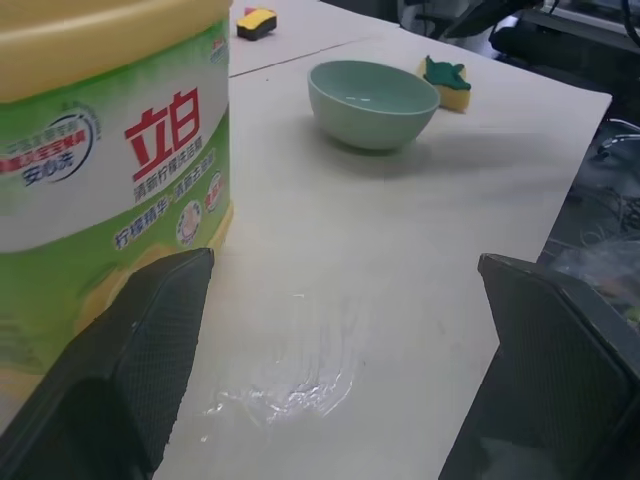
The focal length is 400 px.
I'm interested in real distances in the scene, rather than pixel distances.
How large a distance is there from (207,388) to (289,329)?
0.185 feet

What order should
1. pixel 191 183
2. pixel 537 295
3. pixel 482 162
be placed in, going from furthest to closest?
pixel 482 162
pixel 191 183
pixel 537 295

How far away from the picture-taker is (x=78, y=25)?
0.09 meters

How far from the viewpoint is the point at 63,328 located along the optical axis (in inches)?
5.33

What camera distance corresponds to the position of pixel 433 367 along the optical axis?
0.762ft

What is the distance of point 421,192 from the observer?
35.4 centimetres

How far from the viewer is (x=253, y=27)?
1.791ft

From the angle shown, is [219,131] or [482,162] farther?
[482,162]

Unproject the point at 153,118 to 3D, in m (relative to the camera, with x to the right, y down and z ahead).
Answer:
(-0.057, -0.042, 0.133)

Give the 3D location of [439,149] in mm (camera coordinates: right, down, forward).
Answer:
(126, -97, 413)

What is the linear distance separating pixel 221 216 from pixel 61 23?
0.14 meters

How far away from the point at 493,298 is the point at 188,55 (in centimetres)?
12.8

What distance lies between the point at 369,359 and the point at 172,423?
16.7 centimetres

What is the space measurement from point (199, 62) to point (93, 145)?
5.6cm

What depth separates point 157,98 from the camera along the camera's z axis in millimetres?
132

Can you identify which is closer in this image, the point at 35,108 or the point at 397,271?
the point at 35,108

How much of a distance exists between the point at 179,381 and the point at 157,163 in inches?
3.64

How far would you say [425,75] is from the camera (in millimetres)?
465

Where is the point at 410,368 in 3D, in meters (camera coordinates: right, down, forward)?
(0.053, 0.074, 0.230)

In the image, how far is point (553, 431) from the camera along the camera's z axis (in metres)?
0.07

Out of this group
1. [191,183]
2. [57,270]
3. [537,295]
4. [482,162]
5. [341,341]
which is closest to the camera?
[537,295]

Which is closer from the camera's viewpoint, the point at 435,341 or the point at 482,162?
the point at 435,341

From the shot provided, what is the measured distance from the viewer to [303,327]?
23.8 cm
